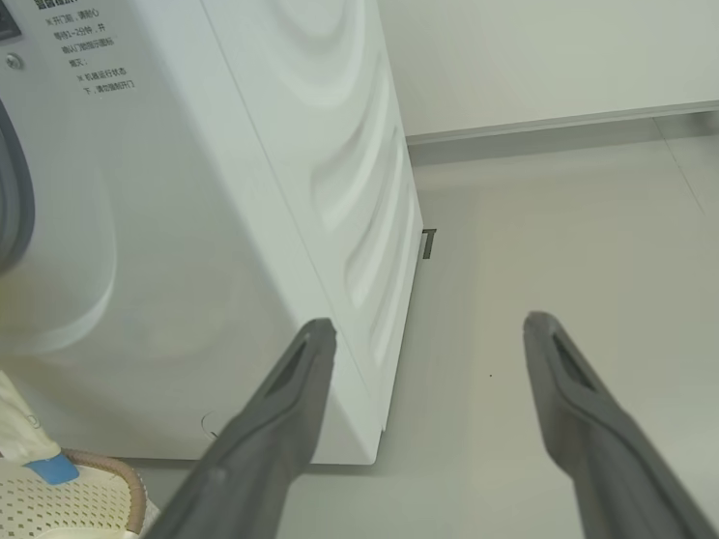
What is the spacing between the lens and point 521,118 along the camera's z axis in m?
0.851

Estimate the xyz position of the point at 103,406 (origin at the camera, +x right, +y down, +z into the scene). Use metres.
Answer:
(-0.248, 0.135, 0.512)

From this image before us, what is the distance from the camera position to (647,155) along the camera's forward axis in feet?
2.709

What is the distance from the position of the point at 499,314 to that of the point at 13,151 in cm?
53.0

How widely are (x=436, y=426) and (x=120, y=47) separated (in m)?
0.459

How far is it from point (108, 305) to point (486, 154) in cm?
77.9

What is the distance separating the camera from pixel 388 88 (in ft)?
2.008

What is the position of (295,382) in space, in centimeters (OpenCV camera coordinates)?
(-1.2, 2.1, 9.2)

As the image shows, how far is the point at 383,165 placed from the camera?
0.578 meters

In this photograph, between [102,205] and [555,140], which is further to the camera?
[555,140]

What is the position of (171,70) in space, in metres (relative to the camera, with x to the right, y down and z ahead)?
(-0.089, -0.096, 0.246)

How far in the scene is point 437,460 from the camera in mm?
513

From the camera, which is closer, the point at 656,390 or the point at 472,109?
the point at 656,390

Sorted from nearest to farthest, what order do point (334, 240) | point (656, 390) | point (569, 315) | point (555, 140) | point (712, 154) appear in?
point (334, 240) → point (656, 390) → point (569, 315) → point (712, 154) → point (555, 140)

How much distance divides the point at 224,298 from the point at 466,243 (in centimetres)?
49.9

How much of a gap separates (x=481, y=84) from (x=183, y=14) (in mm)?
679

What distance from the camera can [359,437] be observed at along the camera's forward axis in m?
0.465

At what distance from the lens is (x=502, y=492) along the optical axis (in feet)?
1.528

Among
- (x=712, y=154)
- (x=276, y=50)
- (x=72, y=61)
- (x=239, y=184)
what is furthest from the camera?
(x=712, y=154)

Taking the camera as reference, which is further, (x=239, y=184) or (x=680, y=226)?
(x=680, y=226)

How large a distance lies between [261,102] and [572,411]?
0.286 metres

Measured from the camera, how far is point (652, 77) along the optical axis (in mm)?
766

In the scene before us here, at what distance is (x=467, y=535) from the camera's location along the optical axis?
1.468ft
